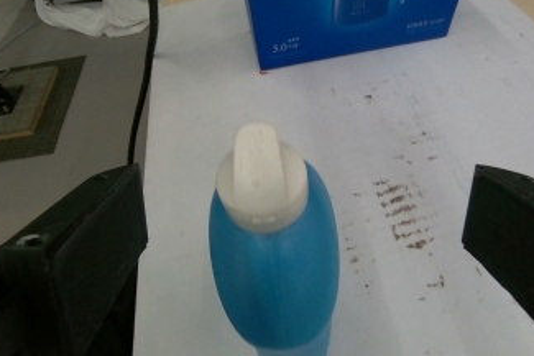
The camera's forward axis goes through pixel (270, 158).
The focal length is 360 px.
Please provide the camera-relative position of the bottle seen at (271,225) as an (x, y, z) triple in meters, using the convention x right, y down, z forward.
0.000, 0.023, 0.123
